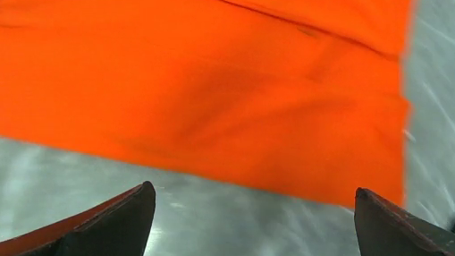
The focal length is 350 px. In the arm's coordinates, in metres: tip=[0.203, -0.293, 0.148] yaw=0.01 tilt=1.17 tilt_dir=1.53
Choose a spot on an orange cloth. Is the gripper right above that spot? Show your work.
Orange cloth: at (235, 59)
Spot straight below the gripper: (237, 223)
Offset right in the image ≈ -0.009 m
Offset up in the image ≈ 0.141 m
Image right, in the arm's axes = (cos(yaw), sin(yaw)) = (cos(0.01), sin(0.01)) = (1.000, 0.010)
Image up, in the arm's axes = (-sin(yaw), cos(yaw)) = (-0.010, 1.000)
Move = offset right × image right + offset up × image up = -0.009 × (1.000, 0.010) + 0.141 × (-0.010, 1.000) = (-0.010, 0.141) m
Target = tip + move = (0.203, -0.293) + (-0.010, 0.141) = (0.193, -0.152) m
Length of the move = √((-0.010)² + 0.141²) = 0.141 m
Lined up (within 0.02 m)? 0.141 ≥ 0.02, so no
